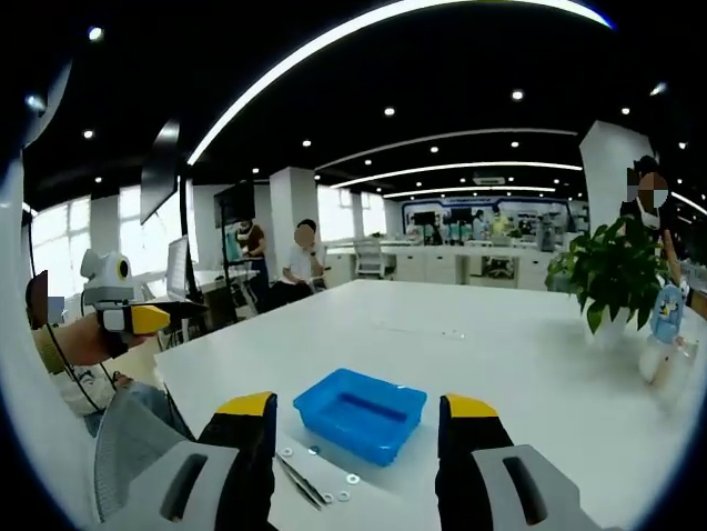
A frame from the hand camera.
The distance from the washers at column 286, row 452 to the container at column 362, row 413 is 0.13 m.
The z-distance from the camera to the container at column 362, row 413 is 0.31 m.
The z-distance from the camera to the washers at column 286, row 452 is 0.24 m.
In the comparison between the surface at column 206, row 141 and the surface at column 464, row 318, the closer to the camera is the surface at column 464, row 318.
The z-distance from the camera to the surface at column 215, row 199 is 1.80 m.
